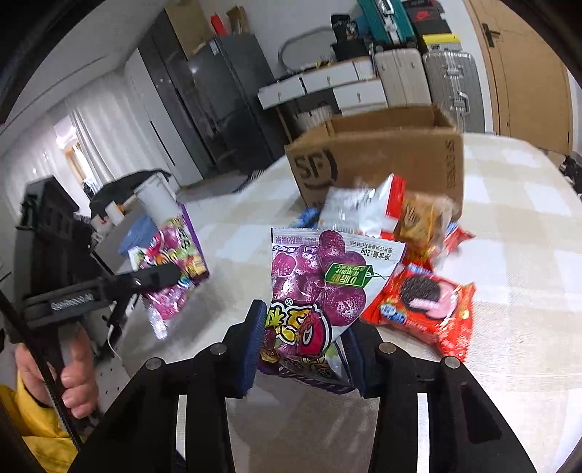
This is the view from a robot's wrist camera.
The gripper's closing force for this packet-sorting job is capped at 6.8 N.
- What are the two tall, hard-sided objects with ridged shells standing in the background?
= They look like suitcases.
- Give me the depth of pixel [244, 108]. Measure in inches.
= 73.4
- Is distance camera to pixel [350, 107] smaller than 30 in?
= No.
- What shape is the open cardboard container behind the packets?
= It is a rectangular box.
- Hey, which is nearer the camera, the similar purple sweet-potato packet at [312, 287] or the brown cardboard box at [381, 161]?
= similar purple sweet-potato packet
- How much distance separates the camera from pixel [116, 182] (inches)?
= 58.8
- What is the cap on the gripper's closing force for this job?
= The closing force is capped at 6.8 N.
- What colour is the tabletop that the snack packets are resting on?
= White or pale grey
